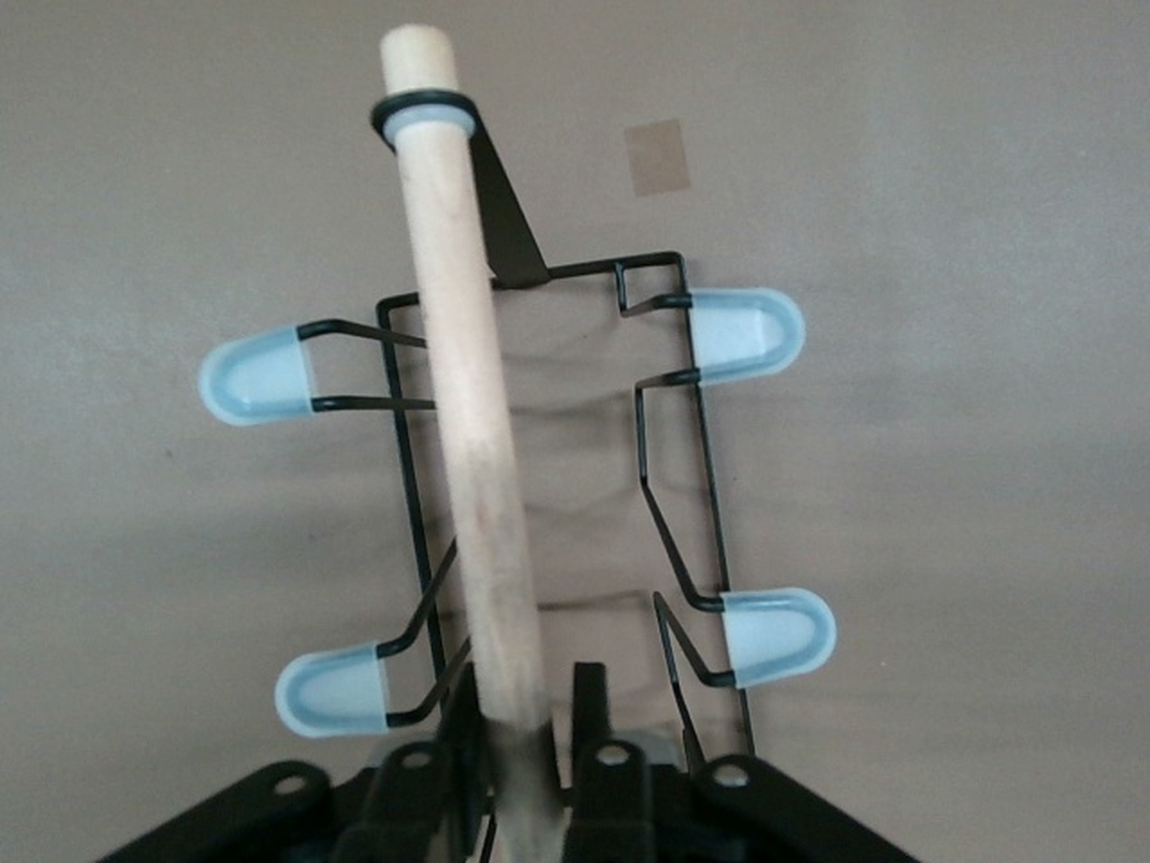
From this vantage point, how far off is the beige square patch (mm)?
295
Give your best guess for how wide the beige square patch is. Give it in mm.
24
